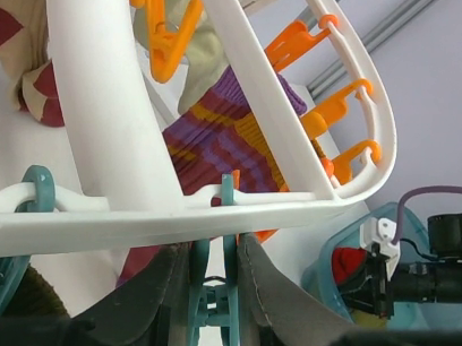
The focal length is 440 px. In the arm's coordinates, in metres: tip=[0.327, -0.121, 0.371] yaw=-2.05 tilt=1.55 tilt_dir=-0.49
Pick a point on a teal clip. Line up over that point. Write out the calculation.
Teal clip: pixel (212, 311)
Going straight down, the gripper lands at: (212, 244)
Gap right in the picture ≈ 0.002 m
Gap up in the picture ≈ -0.023 m
Picture right, in the arm's axes = (cos(yaw), sin(yaw)) = (cos(-2.05), sin(-2.05)) = (-0.461, -0.887)
Picture up, in the arm's axes = (-sin(yaw), cos(yaw)) = (0.887, -0.461)
Move = gap right × picture right + gap up × picture up = 0.002 × (-0.461, -0.887) + (-0.023) × (0.887, -0.461) = (-0.021, 0.009) m
New position = tip + move = (0.327, -0.121) + (-0.021, 0.009) = (0.306, -0.112) m
Length of the move = √((-0.021)² + 0.009²) = 0.023 m
Lined up already (within 0.02 m)? 0.023 ≥ 0.02, so no
